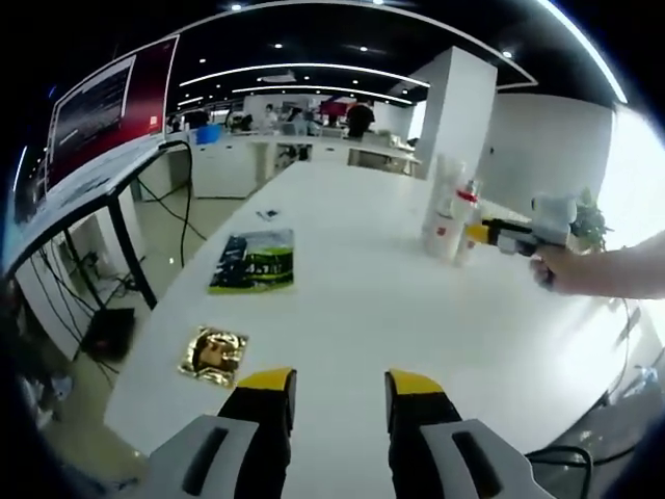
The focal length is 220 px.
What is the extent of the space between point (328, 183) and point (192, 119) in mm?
4904

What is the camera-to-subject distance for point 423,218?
54.8 centimetres

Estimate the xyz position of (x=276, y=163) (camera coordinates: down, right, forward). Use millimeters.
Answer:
(-1822, -1111, 3279)

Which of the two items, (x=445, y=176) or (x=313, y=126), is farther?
(x=313, y=126)

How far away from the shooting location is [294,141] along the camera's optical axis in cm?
215.1

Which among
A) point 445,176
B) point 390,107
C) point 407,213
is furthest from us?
point 390,107

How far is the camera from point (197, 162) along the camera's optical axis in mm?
2114

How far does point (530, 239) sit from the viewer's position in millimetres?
237

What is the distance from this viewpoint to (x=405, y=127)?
4.518 meters

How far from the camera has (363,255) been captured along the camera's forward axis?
0.361 metres

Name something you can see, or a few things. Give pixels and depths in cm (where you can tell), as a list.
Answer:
- green packet (256, 262): 30.6 cm
- large red screen (99, 109)
- gold foil sachet (214, 353): 18.4 cm

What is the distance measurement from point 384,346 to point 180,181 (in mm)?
4021

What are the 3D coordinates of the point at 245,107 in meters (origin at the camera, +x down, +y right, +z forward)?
(-4.110, -2.430, 3.963)

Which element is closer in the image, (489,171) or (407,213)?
(407,213)

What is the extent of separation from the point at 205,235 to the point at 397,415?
215.8 cm

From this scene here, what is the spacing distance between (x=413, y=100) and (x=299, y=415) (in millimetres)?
6194

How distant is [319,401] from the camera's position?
0.550 ft

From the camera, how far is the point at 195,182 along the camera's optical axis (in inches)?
89.82
